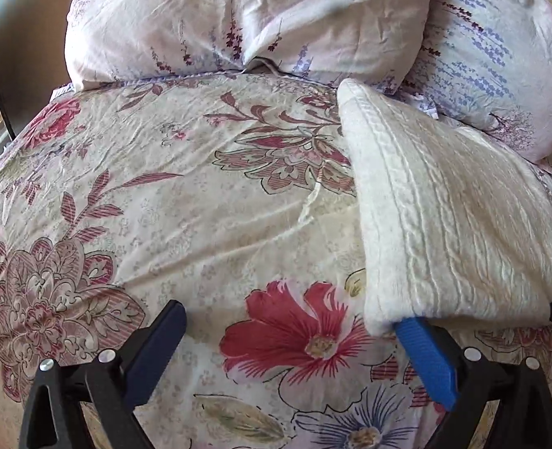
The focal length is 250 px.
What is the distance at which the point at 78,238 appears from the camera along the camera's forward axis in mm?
133

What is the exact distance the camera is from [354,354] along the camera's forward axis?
0.109 metres

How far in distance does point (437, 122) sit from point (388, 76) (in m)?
0.132

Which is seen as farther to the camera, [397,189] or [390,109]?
[390,109]

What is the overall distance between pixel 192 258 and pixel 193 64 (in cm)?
27.3

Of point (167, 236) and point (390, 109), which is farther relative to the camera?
point (390, 109)

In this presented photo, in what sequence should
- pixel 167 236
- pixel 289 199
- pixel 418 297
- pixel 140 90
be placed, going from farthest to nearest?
pixel 140 90
pixel 289 199
pixel 167 236
pixel 418 297

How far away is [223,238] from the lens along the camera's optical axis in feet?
0.461

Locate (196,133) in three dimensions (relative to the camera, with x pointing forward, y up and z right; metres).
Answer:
(0.207, 0.082, -0.071)

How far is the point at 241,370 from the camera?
0.102 meters

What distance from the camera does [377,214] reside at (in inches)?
4.68

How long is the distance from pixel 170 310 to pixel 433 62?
416 millimetres

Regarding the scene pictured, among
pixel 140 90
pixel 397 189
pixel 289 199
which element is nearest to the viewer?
pixel 397 189

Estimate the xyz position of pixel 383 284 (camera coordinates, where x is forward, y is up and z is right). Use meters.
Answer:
(0.101, -0.026, 0.047)

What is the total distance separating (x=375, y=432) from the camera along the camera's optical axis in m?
0.084

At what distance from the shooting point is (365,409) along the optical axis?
0.301 ft

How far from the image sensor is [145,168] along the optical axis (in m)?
0.177

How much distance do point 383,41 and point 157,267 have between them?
32.3 centimetres

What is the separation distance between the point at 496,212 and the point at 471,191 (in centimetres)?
2.4

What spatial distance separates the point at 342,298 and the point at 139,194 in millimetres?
148

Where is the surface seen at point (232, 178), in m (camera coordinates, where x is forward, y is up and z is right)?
(0.174, 0.032, -0.031)

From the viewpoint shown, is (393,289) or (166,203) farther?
(166,203)

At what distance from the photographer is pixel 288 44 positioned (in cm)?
24.0
